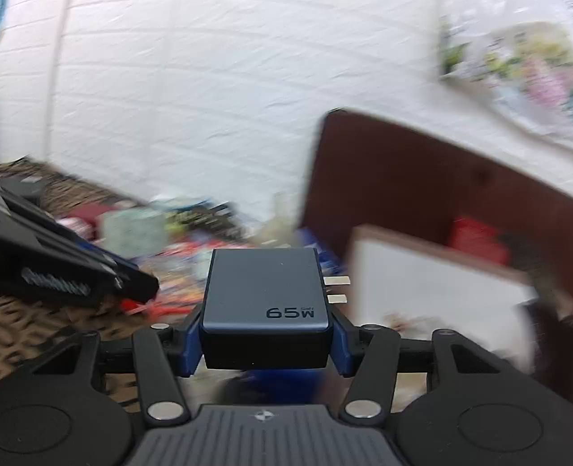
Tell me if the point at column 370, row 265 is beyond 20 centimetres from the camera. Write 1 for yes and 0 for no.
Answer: 1
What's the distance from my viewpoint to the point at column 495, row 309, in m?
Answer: 0.290 metres, roughly.
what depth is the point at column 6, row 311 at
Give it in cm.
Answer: 21.2 centimetres or so.
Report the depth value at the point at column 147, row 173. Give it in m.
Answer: It's about 0.541 metres away.
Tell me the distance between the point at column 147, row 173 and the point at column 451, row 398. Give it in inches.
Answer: I'd say 22.8 inches.
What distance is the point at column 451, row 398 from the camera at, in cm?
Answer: Depth: 5.4 centimetres.
